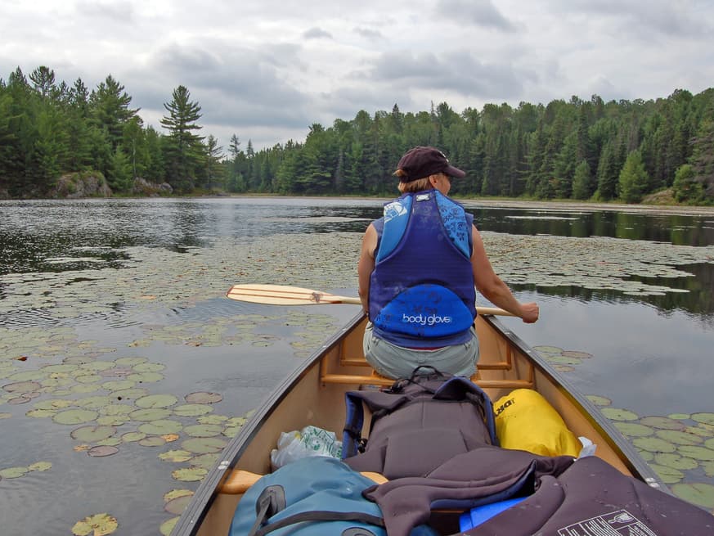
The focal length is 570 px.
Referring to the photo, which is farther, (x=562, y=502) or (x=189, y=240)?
(x=189, y=240)

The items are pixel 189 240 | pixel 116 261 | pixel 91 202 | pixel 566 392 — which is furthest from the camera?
pixel 91 202

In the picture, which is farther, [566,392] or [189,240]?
[189,240]

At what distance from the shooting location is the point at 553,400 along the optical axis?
2.88m

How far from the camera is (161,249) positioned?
11.9 meters

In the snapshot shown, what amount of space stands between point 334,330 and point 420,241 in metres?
3.25

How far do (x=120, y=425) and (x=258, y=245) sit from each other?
31.9 feet

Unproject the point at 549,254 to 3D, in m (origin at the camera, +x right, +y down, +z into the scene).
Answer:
(3.85, -0.26, 11.41)

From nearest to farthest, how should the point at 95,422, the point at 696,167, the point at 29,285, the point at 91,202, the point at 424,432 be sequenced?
the point at 424,432
the point at 95,422
the point at 29,285
the point at 91,202
the point at 696,167

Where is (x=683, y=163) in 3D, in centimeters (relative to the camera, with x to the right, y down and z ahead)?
(3252, -1043, 5685)

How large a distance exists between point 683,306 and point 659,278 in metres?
1.93

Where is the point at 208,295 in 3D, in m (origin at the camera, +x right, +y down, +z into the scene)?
(-1.84, 0.35, 7.07)

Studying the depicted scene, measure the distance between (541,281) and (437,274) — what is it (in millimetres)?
6248

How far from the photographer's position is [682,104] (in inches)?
2641

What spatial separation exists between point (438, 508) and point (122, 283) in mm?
7188

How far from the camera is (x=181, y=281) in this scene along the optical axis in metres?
8.04

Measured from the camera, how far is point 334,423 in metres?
3.29

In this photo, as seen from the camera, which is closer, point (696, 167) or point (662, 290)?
point (662, 290)

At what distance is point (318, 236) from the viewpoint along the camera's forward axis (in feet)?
49.7

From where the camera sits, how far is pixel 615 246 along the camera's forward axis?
13.2 m

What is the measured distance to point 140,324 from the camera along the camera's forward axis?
5.61 meters

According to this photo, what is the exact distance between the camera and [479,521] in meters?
1.42

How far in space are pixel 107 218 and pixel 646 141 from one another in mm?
57473
